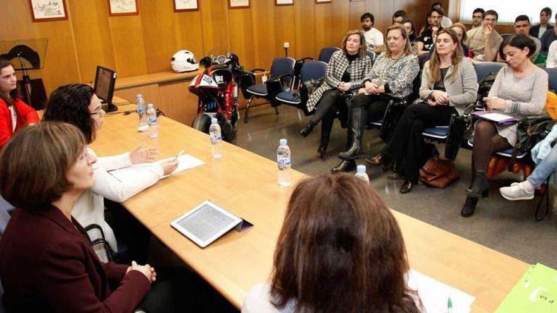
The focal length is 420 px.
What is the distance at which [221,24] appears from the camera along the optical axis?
595 cm

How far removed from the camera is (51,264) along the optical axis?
1163 millimetres

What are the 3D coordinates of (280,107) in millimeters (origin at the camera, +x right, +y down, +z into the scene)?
(24, -748, 6520)

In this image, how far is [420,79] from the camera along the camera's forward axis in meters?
3.98

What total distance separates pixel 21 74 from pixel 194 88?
1838mm

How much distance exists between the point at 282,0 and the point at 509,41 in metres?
4.04

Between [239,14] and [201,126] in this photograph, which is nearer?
[201,126]

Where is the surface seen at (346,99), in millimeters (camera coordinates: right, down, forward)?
(686, -574, 4281)

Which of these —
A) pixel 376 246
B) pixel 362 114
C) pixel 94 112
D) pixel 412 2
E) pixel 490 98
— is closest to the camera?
pixel 376 246

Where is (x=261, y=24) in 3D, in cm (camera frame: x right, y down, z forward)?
(-26, -197, 636)

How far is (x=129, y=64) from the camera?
211 inches

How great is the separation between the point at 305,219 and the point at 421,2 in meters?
9.35

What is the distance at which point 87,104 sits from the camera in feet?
7.38

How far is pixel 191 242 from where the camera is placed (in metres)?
1.65

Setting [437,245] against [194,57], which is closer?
[437,245]

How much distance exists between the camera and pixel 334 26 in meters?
7.38

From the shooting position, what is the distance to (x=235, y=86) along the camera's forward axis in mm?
4895

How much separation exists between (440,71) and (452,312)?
111 inches

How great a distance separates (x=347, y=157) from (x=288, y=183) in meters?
1.84

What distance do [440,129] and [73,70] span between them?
4070 mm

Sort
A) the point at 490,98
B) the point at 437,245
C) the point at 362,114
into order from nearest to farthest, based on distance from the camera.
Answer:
the point at 437,245 < the point at 490,98 < the point at 362,114

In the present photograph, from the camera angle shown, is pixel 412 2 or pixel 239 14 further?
pixel 412 2

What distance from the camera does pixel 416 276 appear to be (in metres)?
1.37
